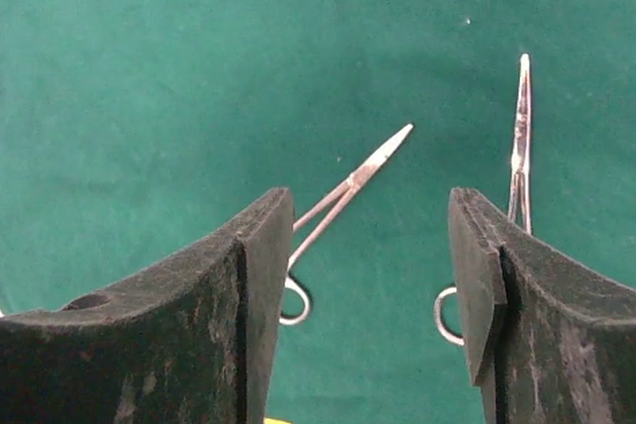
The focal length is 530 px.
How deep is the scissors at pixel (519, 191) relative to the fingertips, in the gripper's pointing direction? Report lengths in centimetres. 3.0 centimetres
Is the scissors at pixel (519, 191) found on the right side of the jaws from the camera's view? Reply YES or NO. YES
